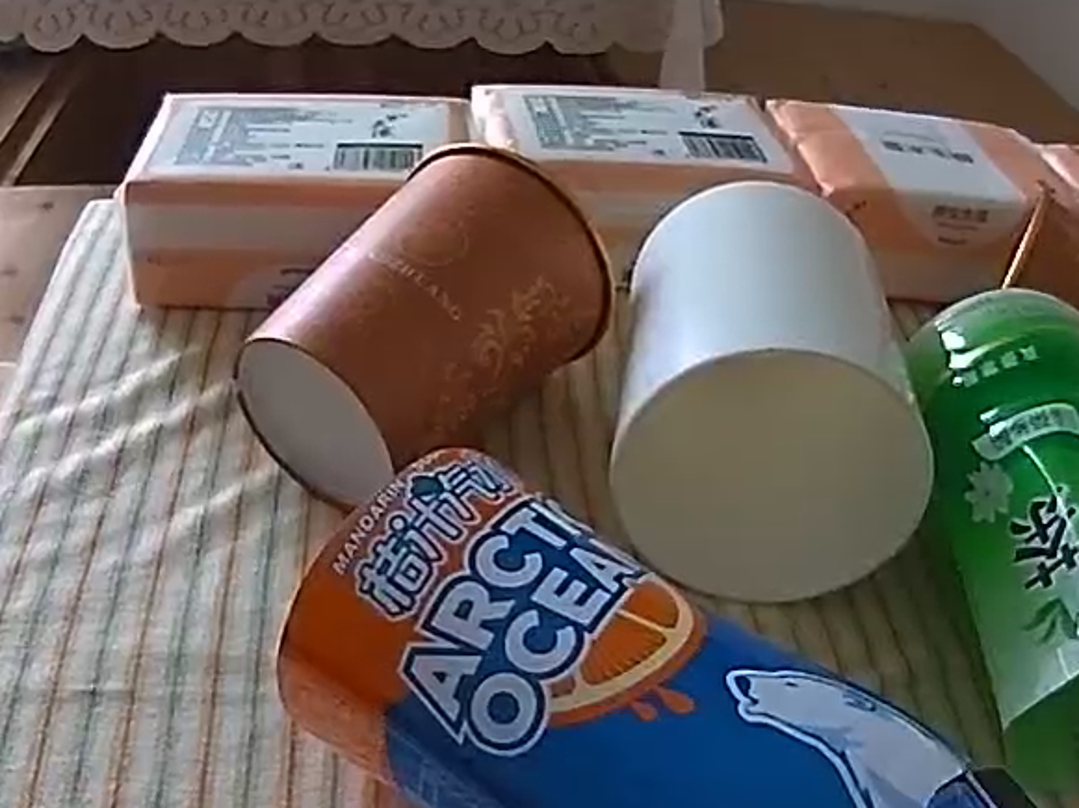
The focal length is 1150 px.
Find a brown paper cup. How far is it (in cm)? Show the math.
Pixel: (429, 322)
Edges: (286, 472), (565, 197)
Apparent span = √((565 − 286)² + (472 − 197)²) = 392 px
Physical span ≈ 10.3 cm
Depth = focal length × physical span ÷ apparent span = 1150 × 10.3 ÷ 392 = 30.2 cm
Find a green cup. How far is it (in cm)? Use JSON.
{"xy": [1076, 556], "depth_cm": 21.6}
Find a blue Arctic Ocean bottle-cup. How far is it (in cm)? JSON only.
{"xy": [630, 779], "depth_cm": 16.9}
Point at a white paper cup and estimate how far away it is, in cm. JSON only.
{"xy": [764, 396], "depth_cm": 24.3}
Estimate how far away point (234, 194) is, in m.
0.346
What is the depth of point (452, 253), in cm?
28.5
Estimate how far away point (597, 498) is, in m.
0.306
